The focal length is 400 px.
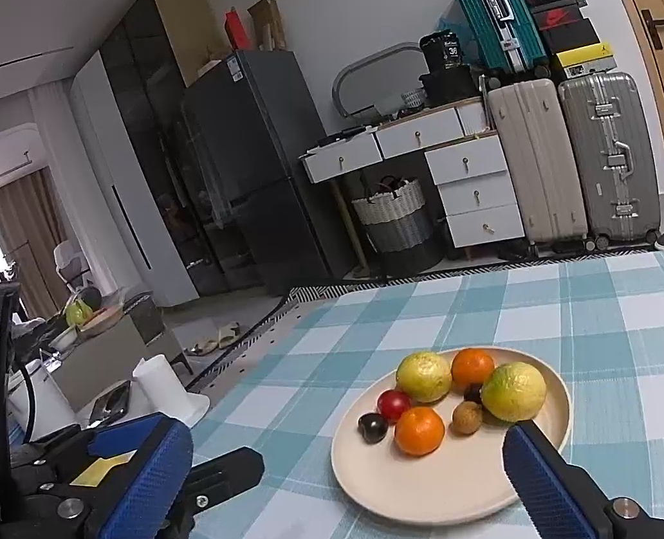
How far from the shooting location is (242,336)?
2.025 meters

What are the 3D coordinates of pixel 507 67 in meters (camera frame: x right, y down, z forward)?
(0.720, -0.882, 1.403)

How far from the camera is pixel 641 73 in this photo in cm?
136.6

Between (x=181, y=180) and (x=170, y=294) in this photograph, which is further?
(x=170, y=294)

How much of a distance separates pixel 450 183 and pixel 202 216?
5.748 ft

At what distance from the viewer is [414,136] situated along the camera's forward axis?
5.567 ft

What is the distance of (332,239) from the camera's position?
2.258 m

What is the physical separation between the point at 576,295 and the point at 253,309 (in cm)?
221.4

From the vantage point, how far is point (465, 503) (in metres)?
0.226

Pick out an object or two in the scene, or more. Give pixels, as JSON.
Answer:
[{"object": "curtained window", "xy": [13, 219]}]

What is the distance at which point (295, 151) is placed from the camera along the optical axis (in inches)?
84.36

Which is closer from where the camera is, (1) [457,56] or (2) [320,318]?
(2) [320,318]

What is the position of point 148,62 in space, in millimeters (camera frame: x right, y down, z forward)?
(-1290, -1498, 2312)

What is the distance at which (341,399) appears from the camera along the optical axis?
41.4 cm

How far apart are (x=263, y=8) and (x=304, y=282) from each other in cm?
185.7

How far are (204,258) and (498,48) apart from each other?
7.850ft

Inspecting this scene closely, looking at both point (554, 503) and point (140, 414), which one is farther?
point (140, 414)

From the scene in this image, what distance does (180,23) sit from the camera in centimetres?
219.1
